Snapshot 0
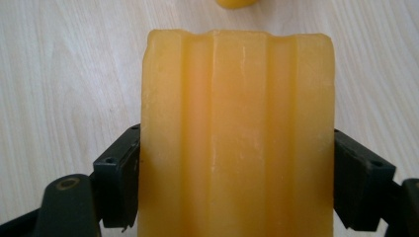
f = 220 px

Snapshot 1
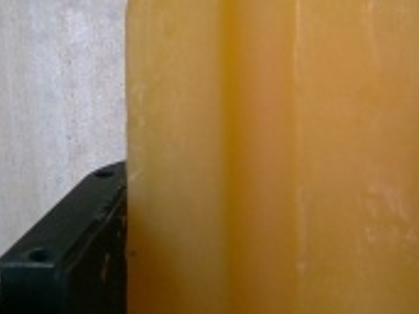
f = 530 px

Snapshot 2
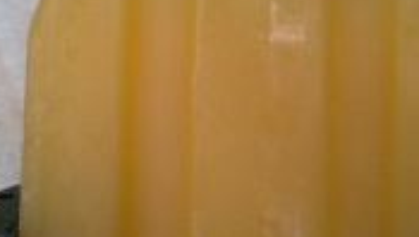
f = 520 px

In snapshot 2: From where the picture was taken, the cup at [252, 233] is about 0.071 m away.
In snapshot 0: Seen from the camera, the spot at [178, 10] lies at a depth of 0.170 m.
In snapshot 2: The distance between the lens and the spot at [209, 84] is 0.074 m.
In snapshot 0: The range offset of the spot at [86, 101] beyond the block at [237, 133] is 0.089 m.
